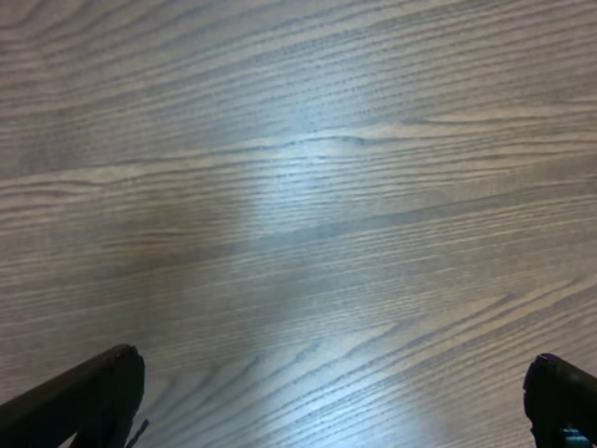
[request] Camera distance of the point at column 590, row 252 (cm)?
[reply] 35.3 cm.
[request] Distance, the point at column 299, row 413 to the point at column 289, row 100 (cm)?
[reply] 24.8 cm.
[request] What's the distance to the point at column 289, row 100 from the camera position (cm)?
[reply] 30.9 cm.
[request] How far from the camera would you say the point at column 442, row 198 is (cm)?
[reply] 33.0 cm.
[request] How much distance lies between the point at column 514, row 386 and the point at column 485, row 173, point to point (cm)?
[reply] 19.7 cm.
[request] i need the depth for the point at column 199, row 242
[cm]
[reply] 30.8 cm.
